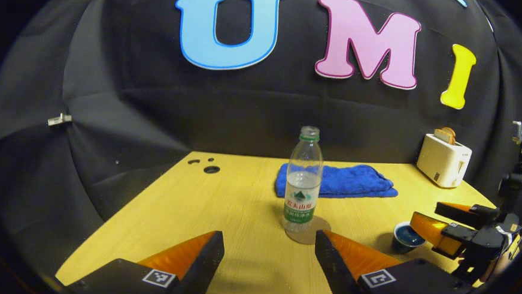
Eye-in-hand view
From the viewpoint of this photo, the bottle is 11.9 inches away.
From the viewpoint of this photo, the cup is 9.1 inches away.
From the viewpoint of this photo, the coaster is 13.4 inches away.
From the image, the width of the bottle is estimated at 2.4 inches.
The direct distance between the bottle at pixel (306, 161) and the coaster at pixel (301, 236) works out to 7.3 inches.
